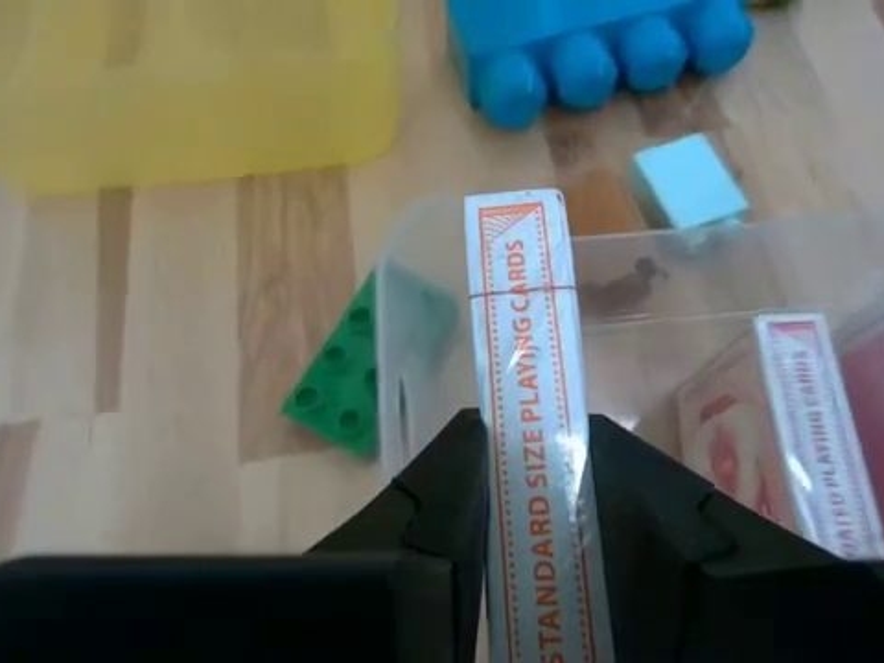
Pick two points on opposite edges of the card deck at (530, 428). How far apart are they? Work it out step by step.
True size ≈ 1.6 cm
Endpoints: (488, 433), (587, 423)
Size in pixels = √((587 − 488)² + (433 − 423)²) = 100 px
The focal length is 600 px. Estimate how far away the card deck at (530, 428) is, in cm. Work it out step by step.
Distance from the camera = focal length × true size ÷ size in pixels = 600 × 1.6 ÷ 100 = 9.6 cm
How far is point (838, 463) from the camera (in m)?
0.138
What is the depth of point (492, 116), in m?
0.252
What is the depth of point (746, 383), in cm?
15.7
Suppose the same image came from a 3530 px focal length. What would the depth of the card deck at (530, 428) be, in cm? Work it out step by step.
Distance from the camera = focal length × true size ÷ size in pixels = 3530 × 1.6 ÷ 100 = 56.5 cm
